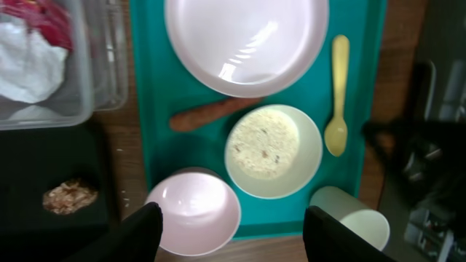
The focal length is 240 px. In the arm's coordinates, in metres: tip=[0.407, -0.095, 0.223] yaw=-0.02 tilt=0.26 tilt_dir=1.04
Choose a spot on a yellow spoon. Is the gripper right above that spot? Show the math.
Yellow spoon: pixel (336, 135)
Spot straight below the gripper: (211, 121)
Gap right in the picture ≈ 0.172 m
Gap up in the picture ≈ -0.024 m
Picture right, in the arm's axes = (cos(yaw), sin(yaw)) = (cos(-0.02), sin(-0.02)) = (1.000, -0.020)
Picture up, in the arm's axes = (-sin(yaw), cos(yaw)) = (0.020, 1.000)
Move = gap right × picture right + gap up × picture up = 0.172 × (1.000, -0.020) + (-0.024) × (0.020, 1.000) = (0.172, -0.027) m
Goal = tip + move = (0.407, -0.095) + (0.172, -0.027) = (0.579, -0.122) m
Distance to move = √(0.172² + (-0.027)²) = 0.174 m
Lined up (within 0.02 m)? 0.174 ≥ 0.02, so no
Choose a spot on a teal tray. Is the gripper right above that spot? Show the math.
Teal tray: pixel (172, 92)
Spot straight below the gripper: (211, 121)
Gap right in the picture ≈ -0.049 m
Gap up in the picture ≈ 0.034 m
Picture right, in the arm's axes = (cos(yaw), sin(yaw)) = (cos(-0.02), sin(-0.02)) = (1.000, -0.020)
Picture up, in the arm's axes = (-sin(yaw), cos(yaw)) = (0.020, 1.000)
Move = gap right × picture right + gap up × picture up = -0.049 × (1.000, -0.020) + 0.034 × (0.020, 1.000) = (-0.048, 0.035) m
Goal = tip + move = (0.407, -0.095) + (-0.048, 0.035) = (0.359, -0.060) m
Distance to move = √((-0.048)² + 0.035²) = 0.059 m
Lined up (within 0.02 m)? 0.059 ≥ 0.02, so no
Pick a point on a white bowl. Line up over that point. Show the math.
White bowl: pixel (248, 42)
Spot straight below the gripper: (211, 121)
Gap right in the picture ≈ 0.047 m
Gap up in the picture ≈ 0.095 m
Picture right, in the arm's axes = (cos(yaw), sin(yaw)) = (cos(-0.02), sin(-0.02)) = (1.000, -0.020)
Picture up, in the arm's axes = (-sin(yaw), cos(yaw)) = (0.020, 1.000)
Move = gap right × picture right + gap up × picture up = 0.047 × (1.000, -0.020) + 0.095 × (0.020, 1.000) = (0.049, 0.094) m
Goal = tip + move = (0.407, -0.095) + (0.049, 0.094) = (0.456, -0.001) m
Distance to move = √(0.049² + 0.094²) = 0.106 m
Lined up before the move (within 0.02 m)? 0.106 ≥ 0.02, so no
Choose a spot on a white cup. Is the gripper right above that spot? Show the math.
White cup: pixel (366, 222)
Spot straight below the gripper: (211, 121)
Gap right in the picture ≈ 0.186 m
Gap up in the picture ≈ -0.118 m
Picture right, in the arm's axes = (cos(yaw), sin(yaw)) = (cos(-0.02), sin(-0.02)) = (1.000, -0.020)
Picture up, in the arm's axes = (-sin(yaw), cos(yaw)) = (0.020, 1.000)
Move = gap right × picture right + gap up × picture up = 0.186 × (1.000, -0.020) + (-0.118) × (0.020, 1.000) = (0.184, -0.122) m
Goal = tip + move = (0.407, -0.095) + (0.184, -0.122) = (0.591, -0.217) m
Distance to move = √(0.184² + (-0.122)²) = 0.221 m
Lined up (within 0.02 m)? 0.221 ≥ 0.02, so no
